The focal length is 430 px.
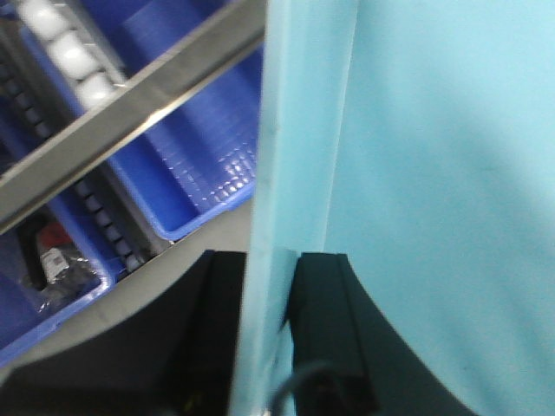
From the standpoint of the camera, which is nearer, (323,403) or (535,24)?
(323,403)

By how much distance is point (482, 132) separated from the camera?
0.558 feet

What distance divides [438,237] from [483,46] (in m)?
0.077

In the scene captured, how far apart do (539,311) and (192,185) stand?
2.471ft

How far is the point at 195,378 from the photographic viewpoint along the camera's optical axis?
2.93 inches

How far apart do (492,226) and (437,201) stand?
0.94 inches

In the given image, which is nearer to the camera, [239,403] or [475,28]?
[239,403]

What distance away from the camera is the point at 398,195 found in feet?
0.582

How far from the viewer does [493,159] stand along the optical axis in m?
0.171

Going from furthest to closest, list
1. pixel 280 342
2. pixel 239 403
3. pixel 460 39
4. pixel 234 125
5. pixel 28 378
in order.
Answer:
pixel 234 125, pixel 460 39, pixel 280 342, pixel 239 403, pixel 28 378

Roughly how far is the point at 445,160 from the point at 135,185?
54.5 centimetres

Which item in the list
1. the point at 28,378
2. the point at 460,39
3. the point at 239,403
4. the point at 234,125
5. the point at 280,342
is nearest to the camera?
the point at 28,378

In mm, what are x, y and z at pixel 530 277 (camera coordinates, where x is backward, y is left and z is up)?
(-173, -105, -36)

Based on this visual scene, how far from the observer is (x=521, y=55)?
0.168m

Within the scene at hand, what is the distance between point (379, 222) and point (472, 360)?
6.8 centimetres

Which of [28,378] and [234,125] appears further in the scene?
[234,125]

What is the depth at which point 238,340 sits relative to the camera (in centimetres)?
8.4

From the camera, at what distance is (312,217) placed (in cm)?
15.2

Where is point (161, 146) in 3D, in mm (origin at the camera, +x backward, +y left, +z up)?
(-862, 213, 86)

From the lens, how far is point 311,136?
13.5 centimetres

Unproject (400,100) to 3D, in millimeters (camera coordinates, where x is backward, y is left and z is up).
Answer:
(-173, -53, 35)

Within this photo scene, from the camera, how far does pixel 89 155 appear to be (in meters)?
0.326

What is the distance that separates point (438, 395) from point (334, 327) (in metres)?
0.022
